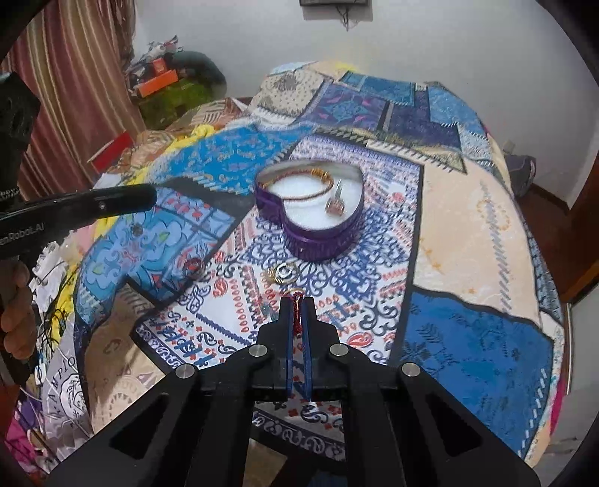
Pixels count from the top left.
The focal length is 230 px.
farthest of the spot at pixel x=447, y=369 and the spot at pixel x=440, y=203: the spot at pixel x=440, y=203
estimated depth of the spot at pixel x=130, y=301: 16.6 centimetres
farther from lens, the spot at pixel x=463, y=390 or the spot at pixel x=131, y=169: the spot at pixel x=131, y=169
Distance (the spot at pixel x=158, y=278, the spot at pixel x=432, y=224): 26.9 centimetres
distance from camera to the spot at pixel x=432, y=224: 19.8 centimetres
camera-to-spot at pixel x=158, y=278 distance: 18.8 centimetres
